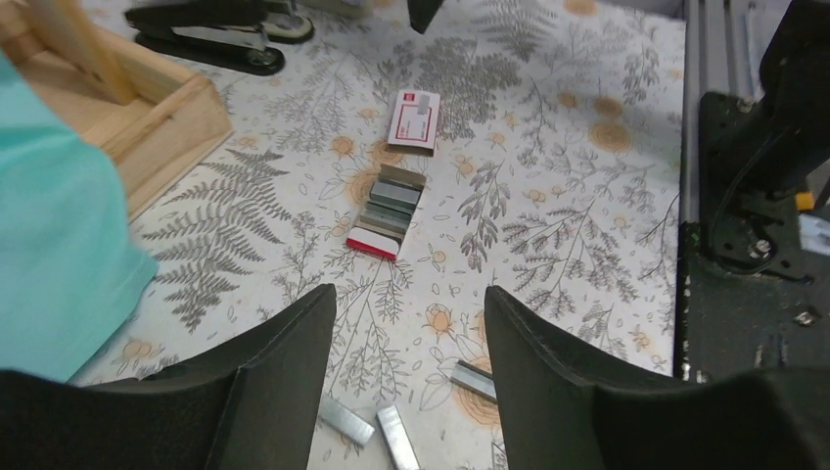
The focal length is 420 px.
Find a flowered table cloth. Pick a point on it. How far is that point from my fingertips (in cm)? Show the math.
Where the fingertips would meet: pixel (411, 292), depth ≈ 14.9 cm
Flowered table cloth: pixel (545, 215), depth ≈ 33.0 cm
Ahead = object depth - fingertip depth = 33.0 - 14.9 = 18.1 cm
Right of the fingertips ≈ 10.3 cm
Down from the fingertips ≈ -3.7 cm
Straight-line distance = √(ahead² + right² + down²) = √(18.1² + 10.3² + (-3.7)²) = 21.2 cm
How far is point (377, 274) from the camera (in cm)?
29.5
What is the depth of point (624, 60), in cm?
44.7
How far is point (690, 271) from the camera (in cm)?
30.8
